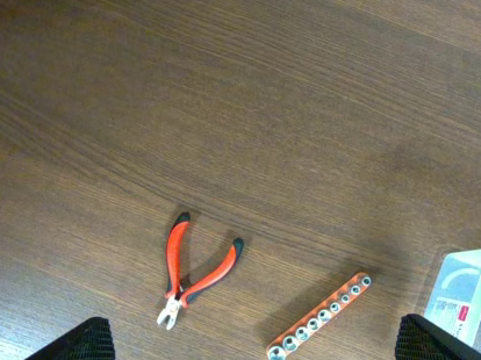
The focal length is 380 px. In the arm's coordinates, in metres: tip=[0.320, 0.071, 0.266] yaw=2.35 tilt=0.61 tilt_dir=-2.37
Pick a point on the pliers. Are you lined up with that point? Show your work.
Pliers: pixel (180, 299)
Spot straight below the gripper: (254, 280)
Offset right in the picture ≈ -0.068 m
Offset up in the picture ≈ -0.018 m
Picture right, in the arm's axes = (cos(yaw), sin(yaw)) = (cos(2.35), sin(2.35)) = (-0.703, 0.711)
Picture up, in the arm's axes = (-sin(yaw), cos(yaw)) = (-0.711, -0.703)
Move = offset right × picture right + offset up × picture up = -0.068 × (-0.703, 0.711) + (-0.018) × (-0.711, -0.703) = (0.061, -0.036) m
Target = tip + move = (0.320, 0.071) + (0.061, -0.036) = (0.381, 0.035) m
Distance to move = √(0.061² + (-0.036)²) = 0.071 m
Lined up (within 0.02 m)? 0.071 ≥ 0.02, so no
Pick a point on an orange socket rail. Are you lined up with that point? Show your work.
Orange socket rail: pixel (322, 314)
Spot straight below the gripper: (254, 280)
Offset right in the picture ≈ 0.066 m
Offset up in the picture ≈ -0.031 m
Picture right, in the arm's axes = (cos(yaw), sin(yaw)) = (cos(2.35), sin(2.35)) = (-0.703, 0.711)
Picture up, in the arm's axes = (-sin(yaw), cos(yaw)) = (-0.711, -0.703)
Move = offset right × picture right + offset up × picture up = 0.066 × (-0.703, 0.711) + (-0.031) × (-0.711, -0.703) = (-0.024, 0.069) m
Target = tip + move = (0.320, 0.071) + (-0.024, 0.069) = (0.296, 0.140) m
Distance to move = √((-0.024)² + 0.069²) = 0.073 m
Lined up (within 0.02 m)? 0.073 ≥ 0.02, so no
